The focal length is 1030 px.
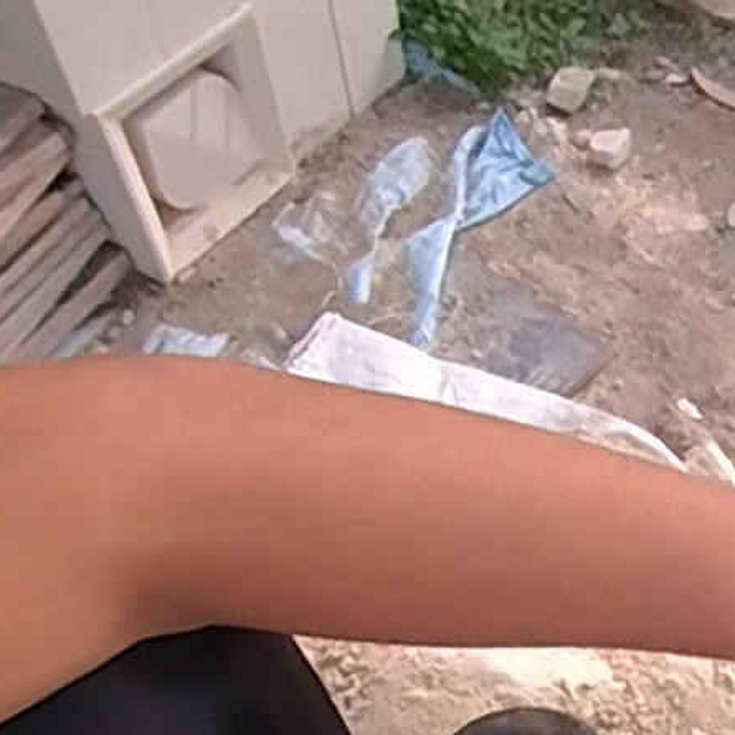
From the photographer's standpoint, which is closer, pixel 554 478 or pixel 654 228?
pixel 554 478

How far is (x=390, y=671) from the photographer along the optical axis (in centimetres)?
73.8

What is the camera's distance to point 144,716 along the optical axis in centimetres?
26.1

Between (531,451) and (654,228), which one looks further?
(654,228)

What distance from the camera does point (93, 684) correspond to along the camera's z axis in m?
0.253

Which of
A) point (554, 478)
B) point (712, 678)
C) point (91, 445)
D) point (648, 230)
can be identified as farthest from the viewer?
point (648, 230)

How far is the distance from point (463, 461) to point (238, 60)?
34.03 inches

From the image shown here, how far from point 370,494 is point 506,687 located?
1.520 feet

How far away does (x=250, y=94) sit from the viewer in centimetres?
110.4

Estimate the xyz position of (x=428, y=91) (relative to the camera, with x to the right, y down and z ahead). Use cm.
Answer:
(7.9, -33.4, 127.8)

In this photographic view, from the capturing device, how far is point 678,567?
293mm

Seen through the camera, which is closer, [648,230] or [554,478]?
[554,478]

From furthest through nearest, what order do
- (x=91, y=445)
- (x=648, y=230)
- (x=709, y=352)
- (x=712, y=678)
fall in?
(x=648, y=230) > (x=709, y=352) > (x=712, y=678) > (x=91, y=445)

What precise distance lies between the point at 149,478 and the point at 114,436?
1.3 cm

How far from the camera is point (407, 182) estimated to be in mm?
1150

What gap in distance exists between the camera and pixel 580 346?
3.167ft

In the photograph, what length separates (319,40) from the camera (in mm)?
1138

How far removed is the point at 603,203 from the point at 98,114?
1.695 ft

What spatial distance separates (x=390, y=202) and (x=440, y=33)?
248 millimetres

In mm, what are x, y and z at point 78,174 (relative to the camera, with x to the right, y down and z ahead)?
(-256, -173, 1000)

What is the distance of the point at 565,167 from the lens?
1.160 metres

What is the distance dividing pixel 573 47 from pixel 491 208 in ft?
1.119

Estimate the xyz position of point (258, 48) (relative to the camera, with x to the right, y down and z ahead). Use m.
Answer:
(-0.103, -0.315, 1.073)
